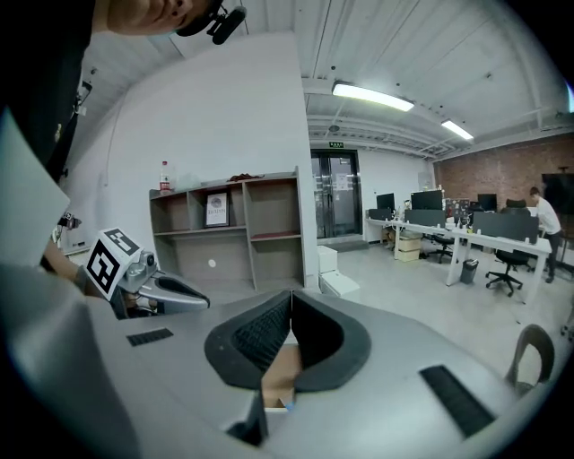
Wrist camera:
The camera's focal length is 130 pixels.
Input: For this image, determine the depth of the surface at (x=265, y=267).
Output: It's 795 millimeters away.
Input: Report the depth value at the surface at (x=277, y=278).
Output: That's 791 millimeters.
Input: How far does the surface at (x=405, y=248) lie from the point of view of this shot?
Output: That's 2205 millimeters.
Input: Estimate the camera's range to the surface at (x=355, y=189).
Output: 3589 millimeters or so.
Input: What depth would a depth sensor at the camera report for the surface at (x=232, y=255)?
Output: Depth: 782 millimeters.
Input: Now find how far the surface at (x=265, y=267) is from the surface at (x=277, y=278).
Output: My estimate is 97 millimeters.
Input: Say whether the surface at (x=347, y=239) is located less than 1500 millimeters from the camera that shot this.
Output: nope
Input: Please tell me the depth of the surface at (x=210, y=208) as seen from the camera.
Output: It's 719 millimeters away.
